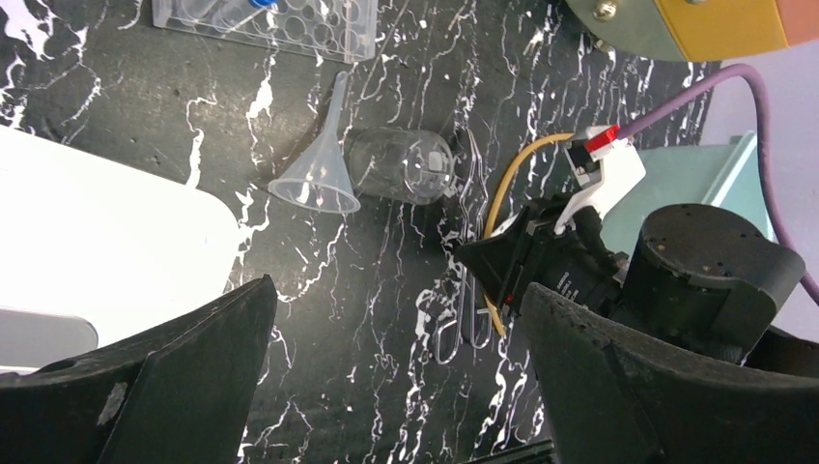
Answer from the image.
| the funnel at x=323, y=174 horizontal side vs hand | Left. |
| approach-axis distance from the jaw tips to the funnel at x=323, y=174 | 13.2 centimetres. |
